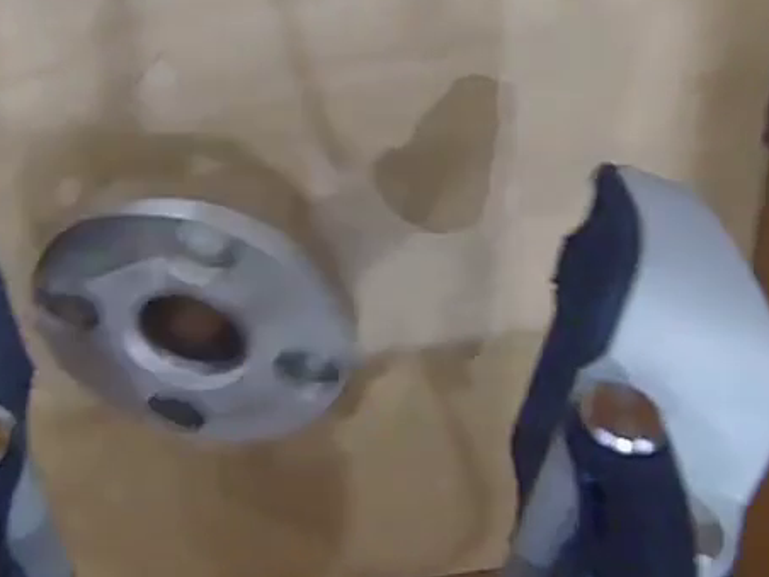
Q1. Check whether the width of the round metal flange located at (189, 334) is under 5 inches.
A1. yes

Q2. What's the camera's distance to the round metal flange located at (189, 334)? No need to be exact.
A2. 15 centimetres

